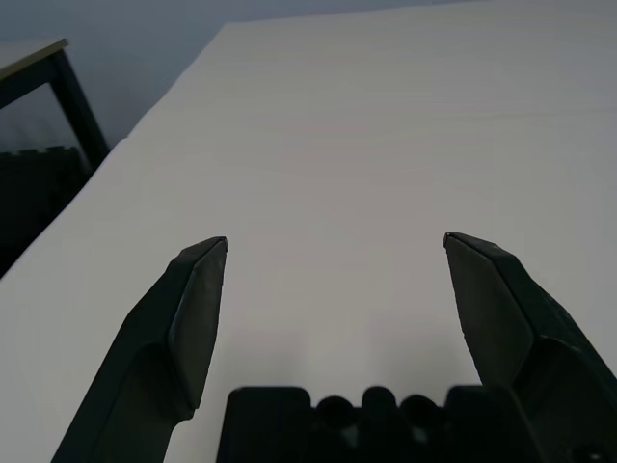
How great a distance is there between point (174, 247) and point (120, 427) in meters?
0.206

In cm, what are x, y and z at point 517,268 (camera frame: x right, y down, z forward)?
(5.4, 0.9, 9.7)

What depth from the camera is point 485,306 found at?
101 mm

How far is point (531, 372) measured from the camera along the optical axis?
8.3cm

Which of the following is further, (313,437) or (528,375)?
(528,375)

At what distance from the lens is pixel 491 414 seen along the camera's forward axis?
60 mm

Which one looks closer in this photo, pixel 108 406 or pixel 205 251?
pixel 108 406

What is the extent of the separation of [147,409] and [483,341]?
0.082 metres

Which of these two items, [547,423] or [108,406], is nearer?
[108,406]

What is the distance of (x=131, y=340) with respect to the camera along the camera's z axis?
0.070 m

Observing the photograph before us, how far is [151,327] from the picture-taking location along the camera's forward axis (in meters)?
0.073

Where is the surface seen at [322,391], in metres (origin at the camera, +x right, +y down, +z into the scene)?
(0.006, 0.070, 0.170)

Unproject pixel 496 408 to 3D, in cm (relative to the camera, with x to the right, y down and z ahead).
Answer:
(3.0, 2.8, 6.1)

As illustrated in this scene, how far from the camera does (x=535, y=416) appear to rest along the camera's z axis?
8.5 centimetres

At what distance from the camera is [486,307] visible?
0.100 metres

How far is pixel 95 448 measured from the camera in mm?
54

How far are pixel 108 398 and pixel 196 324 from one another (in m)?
0.027

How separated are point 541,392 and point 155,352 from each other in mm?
82

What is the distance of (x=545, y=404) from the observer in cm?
8.3

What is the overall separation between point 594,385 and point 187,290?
83mm
